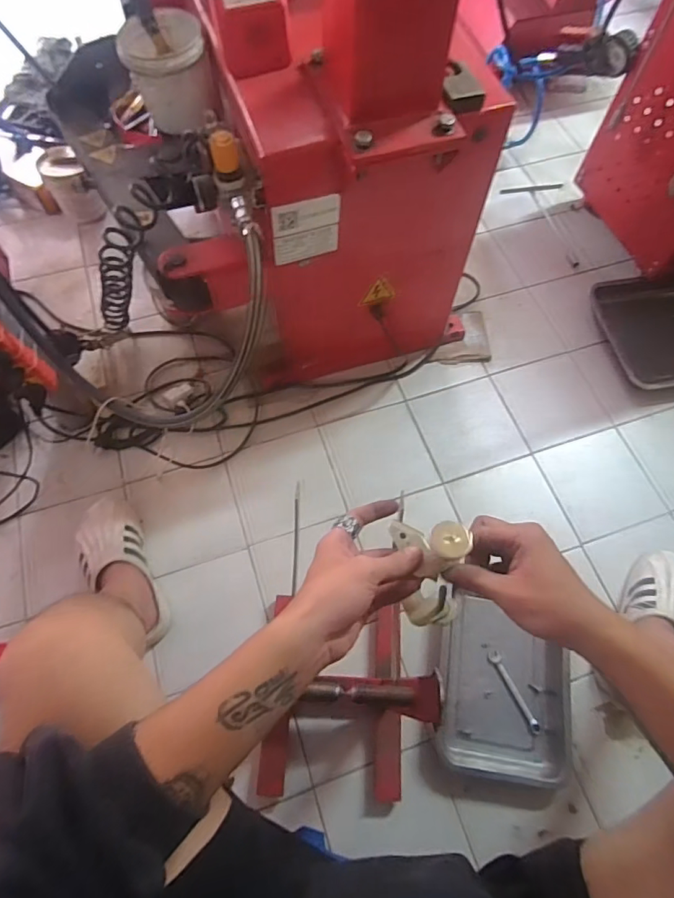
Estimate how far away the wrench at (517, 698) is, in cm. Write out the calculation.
Edge pixels: (489, 651), (539, 733)
Physical span parallel to the image plane ≈ 16.3 cm
Span in pixels = √((539 − 489)² + (733 − 651)²) = 96 px
Focal length ≈ 490 px
Distance = focal length × physical span ÷ span in pixels = 490 × 16.3 ÷ 96 = 83.2 cm
